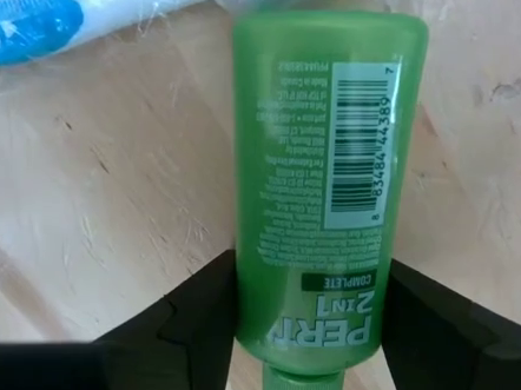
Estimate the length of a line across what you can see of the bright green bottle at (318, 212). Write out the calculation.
Real size ≈ 3.4 cm
Edges: (237, 212), (396, 212)
Size in the image = 396 − 237 = 159 px
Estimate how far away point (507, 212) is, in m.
0.10
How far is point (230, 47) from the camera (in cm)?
8.7
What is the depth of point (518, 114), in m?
0.09
